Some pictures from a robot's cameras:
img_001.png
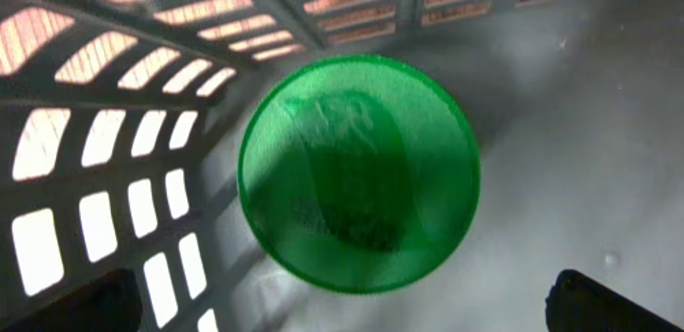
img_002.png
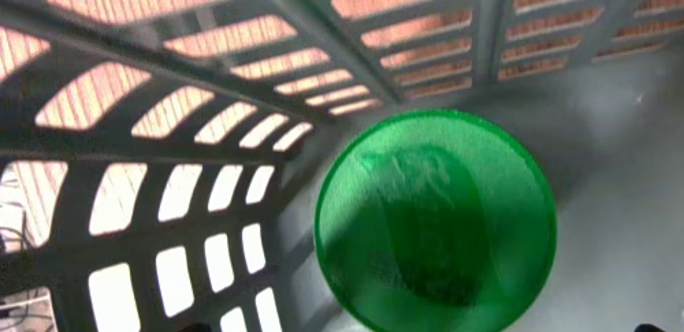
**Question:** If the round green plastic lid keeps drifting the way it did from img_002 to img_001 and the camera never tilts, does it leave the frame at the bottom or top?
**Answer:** top

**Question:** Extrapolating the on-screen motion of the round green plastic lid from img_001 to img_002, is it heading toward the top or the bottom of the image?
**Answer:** the bottom

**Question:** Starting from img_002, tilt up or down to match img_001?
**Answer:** down

